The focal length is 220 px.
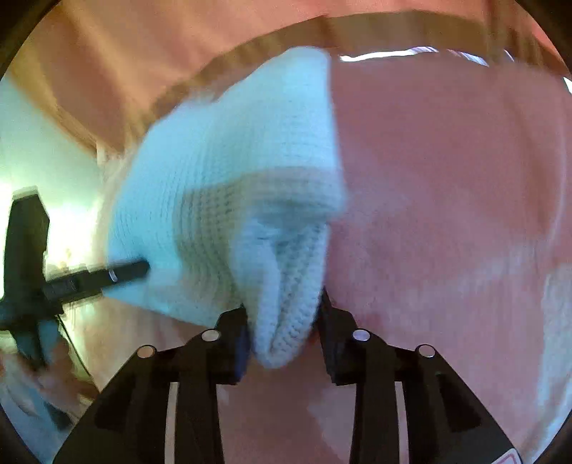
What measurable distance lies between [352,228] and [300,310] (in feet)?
0.23

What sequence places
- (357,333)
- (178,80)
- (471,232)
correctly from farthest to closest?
1. (178,80)
2. (471,232)
3. (357,333)

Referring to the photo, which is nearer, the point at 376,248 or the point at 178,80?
the point at 376,248

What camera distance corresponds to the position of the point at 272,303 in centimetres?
9.5

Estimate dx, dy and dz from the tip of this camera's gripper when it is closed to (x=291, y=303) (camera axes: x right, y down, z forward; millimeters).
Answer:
(1, -8, -31)

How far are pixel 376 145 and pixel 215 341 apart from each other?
0.599ft

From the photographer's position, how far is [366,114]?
0.616 feet

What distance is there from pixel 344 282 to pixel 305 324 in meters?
0.04

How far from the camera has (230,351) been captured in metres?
0.07

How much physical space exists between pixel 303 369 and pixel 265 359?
0.04m

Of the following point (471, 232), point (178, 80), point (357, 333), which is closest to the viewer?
point (357, 333)

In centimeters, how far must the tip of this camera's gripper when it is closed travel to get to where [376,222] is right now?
7.6

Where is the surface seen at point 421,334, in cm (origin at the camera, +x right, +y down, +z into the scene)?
(7.6, 5.3, 10.0)

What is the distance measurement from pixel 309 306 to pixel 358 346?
0.03m

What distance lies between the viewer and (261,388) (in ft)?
0.40

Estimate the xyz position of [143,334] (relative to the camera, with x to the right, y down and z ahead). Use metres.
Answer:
(-0.153, 0.099, 0.185)

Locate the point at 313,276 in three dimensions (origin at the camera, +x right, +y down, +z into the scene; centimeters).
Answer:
(1.2, 1.6, 10.0)

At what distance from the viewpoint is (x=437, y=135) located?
0.15 m

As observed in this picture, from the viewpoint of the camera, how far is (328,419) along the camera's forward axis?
10.0cm

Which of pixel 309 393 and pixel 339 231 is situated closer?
pixel 309 393

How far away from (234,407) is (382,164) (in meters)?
0.21

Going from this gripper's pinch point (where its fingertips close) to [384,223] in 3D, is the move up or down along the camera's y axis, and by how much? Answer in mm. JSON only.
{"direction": "up", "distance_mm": 48}

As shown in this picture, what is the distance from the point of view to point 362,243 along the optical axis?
0.447 ft

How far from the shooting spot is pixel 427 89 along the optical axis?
0.568ft

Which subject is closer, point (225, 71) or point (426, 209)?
point (426, 209)

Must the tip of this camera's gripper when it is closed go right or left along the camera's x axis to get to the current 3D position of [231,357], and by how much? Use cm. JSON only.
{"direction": "left", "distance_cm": 2.1}

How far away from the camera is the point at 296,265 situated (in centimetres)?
10.1
